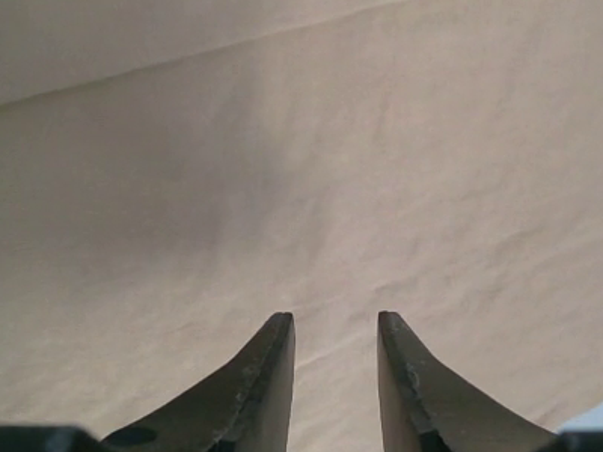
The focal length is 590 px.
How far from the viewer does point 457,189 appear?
0.20m

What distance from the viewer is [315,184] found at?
6.85 inches

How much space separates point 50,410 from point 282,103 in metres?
0.11

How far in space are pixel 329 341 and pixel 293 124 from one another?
0.256ft

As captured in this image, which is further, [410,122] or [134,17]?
[410,122]

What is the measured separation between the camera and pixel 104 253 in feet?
0.51

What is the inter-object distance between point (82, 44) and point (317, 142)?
6.5 cm

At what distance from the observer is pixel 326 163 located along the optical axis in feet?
0.57

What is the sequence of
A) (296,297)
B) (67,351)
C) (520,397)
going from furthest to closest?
(520,397) → (296,297) → (67,351)

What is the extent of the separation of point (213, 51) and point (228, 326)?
0.264 ft

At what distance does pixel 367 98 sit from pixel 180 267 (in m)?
0.07

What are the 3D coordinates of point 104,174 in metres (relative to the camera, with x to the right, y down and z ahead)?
(-0.048, -0.013, 0.148)

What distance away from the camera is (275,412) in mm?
104

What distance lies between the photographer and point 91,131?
0.14m

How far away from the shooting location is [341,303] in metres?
0.20

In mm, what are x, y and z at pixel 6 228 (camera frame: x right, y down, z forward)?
(-70, 1, 143)

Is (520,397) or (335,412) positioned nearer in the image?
(335,412)

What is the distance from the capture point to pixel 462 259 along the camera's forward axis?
212 mm

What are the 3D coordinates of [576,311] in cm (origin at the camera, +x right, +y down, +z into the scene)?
(12.4, 3.8, 25.6)

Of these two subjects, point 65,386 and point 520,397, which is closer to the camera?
point 65,386

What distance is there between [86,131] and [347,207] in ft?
0.25

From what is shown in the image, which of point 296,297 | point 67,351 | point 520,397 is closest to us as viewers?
point 67,351

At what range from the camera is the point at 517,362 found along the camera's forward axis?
0.828 feet
